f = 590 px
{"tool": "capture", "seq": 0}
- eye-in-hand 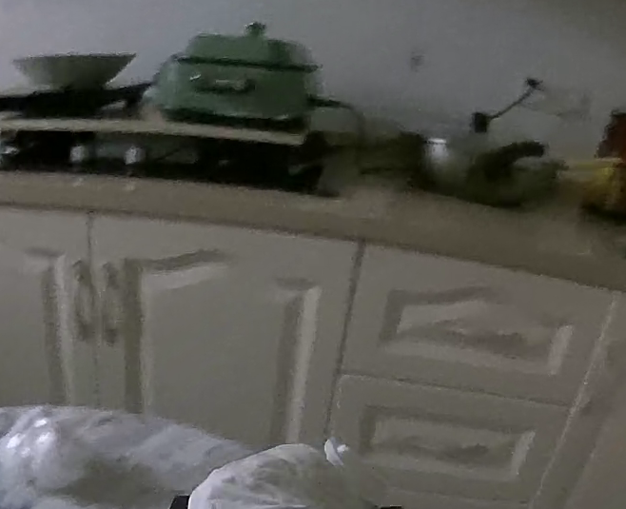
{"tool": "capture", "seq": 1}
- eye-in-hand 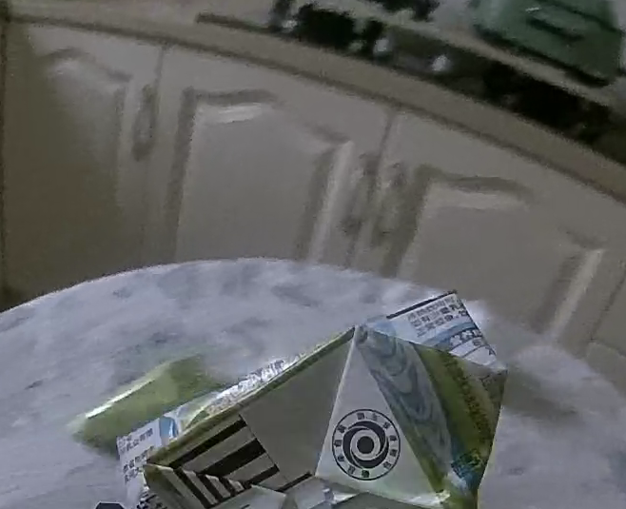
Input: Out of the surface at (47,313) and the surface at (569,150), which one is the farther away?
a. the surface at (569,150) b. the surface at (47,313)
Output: a. the surface at (569,150)
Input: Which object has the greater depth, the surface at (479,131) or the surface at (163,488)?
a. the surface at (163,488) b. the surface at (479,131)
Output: b. the surface at (479,131)
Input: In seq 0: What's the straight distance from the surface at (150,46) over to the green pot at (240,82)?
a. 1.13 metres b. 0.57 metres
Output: b. 0.57 metres
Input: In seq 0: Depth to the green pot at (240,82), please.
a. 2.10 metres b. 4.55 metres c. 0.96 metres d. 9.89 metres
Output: c. 0.96 metres
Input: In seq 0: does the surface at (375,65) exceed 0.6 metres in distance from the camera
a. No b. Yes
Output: b. Yes
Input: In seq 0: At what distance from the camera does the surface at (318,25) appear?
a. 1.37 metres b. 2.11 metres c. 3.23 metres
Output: a. 1.37 metres
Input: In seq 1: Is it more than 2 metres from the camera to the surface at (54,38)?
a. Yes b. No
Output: b. No
